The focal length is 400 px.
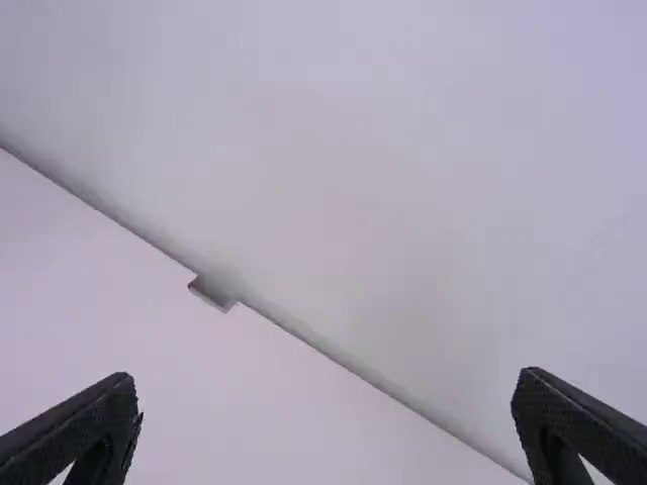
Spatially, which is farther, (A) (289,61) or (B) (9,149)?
(B) (9,149)

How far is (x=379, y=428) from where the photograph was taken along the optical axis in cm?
49.4

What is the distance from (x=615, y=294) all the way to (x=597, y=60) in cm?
21.8

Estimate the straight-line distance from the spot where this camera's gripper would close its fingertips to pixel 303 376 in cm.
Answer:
43.1

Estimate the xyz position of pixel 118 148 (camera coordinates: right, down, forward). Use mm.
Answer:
(-277, -133, 529)

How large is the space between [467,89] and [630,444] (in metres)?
0.34

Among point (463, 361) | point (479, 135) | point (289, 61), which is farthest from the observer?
point (463, 361)

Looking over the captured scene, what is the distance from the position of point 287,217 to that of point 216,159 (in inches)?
4.38

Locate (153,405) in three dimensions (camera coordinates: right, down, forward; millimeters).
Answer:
(-177, 163, 406)

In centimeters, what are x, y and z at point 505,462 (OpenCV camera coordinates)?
(24.8, 29.4, 53.7)

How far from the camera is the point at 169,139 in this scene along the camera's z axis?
0.49m

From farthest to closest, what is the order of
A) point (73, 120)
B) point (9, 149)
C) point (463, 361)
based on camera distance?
point (9, 149) → point (73, 120) → point (463, 361)

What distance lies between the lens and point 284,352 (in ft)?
1.70

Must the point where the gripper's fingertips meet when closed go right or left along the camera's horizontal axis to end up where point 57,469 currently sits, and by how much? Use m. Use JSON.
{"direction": "left", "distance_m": 0.047}

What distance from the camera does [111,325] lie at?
44.9 cm

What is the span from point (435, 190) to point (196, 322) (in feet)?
1.07

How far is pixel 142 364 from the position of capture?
43.2 centimetres

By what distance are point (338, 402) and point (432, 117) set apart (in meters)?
0.35

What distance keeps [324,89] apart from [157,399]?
36.0cm

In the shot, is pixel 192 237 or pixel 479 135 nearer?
pixel 479 135

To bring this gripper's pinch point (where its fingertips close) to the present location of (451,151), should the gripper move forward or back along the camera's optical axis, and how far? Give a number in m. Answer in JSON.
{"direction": "forward", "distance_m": 0.278}

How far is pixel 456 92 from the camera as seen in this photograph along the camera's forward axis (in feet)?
1.14

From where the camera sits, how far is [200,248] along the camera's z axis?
1.842ft

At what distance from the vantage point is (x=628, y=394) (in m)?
0.43

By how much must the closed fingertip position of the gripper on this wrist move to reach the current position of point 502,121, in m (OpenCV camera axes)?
(0.155, -0.145, 0.250)

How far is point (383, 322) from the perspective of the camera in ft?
1.65

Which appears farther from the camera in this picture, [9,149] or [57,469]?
[9,149]
